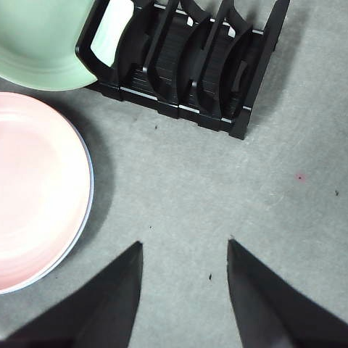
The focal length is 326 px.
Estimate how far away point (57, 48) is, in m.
0.334
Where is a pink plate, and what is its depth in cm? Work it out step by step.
Pixel: (11, 196)
Opposite edges: (19, 94), (19, 288)
Size in the image = 288 - 94 = 194 px
Physical size ~ 18.9 cm
Distance = focal length * physical size / size in the image = 326 * 18.9 / 194 = 31.8 cm
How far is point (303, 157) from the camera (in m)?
0.337
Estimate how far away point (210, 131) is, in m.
0.352
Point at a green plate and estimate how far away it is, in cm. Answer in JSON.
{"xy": [26, 43], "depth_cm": 31.9}
